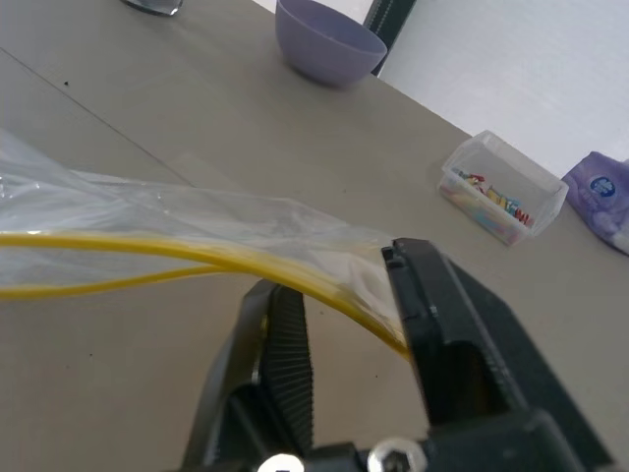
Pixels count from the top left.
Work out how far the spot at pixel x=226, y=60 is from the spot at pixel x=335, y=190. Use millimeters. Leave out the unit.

196

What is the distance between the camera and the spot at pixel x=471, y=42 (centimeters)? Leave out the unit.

73.3

